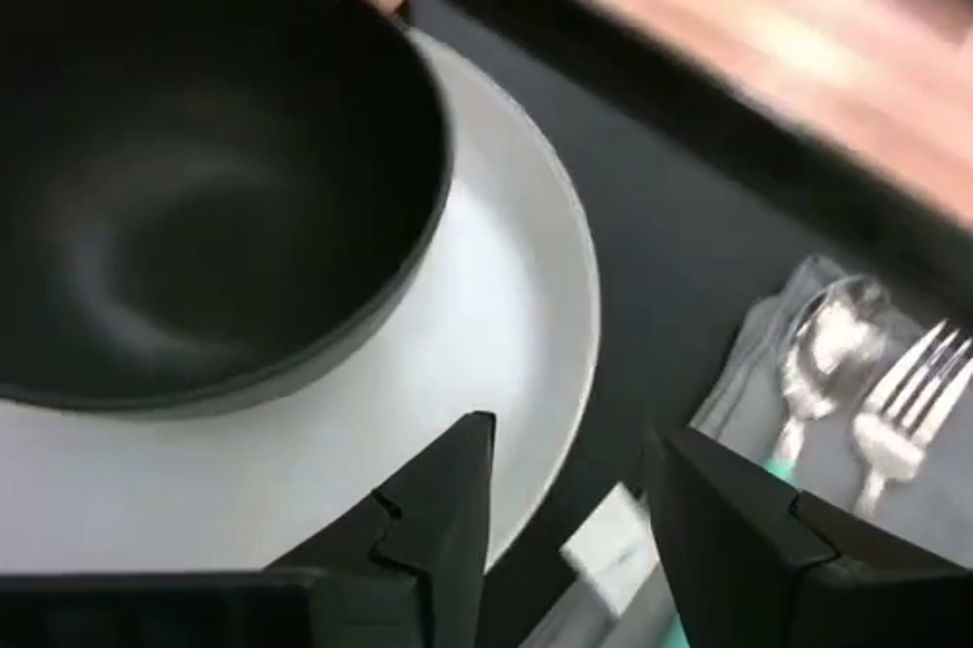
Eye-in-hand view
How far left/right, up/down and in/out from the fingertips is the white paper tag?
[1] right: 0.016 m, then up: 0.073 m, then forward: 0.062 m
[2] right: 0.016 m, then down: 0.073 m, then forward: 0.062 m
2
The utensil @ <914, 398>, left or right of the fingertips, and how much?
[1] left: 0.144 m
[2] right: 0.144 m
2
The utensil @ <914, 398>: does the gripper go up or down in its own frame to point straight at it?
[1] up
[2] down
2
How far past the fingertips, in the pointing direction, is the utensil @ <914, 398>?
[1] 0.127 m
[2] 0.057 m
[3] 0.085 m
1
